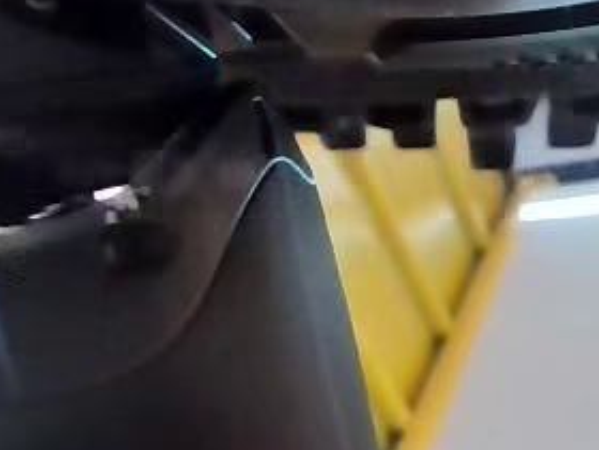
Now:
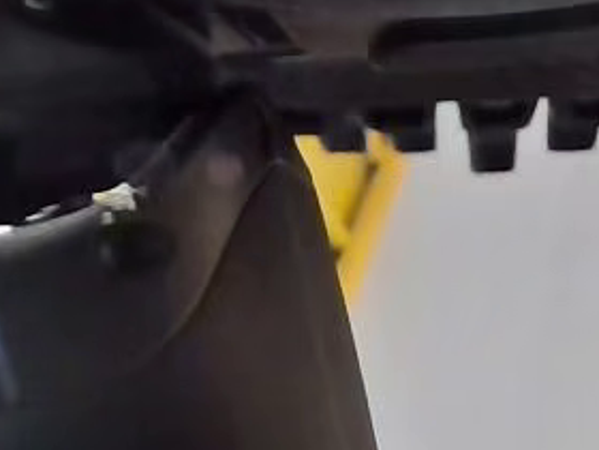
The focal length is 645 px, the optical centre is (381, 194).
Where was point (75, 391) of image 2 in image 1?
on the gripper
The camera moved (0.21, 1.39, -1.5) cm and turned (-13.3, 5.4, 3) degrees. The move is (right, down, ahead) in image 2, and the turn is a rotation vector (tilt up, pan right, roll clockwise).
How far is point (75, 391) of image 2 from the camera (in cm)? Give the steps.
Same point in image 1: it moves with the camera, so can't triangulate
Estimated depth ≈ 5.8 cm
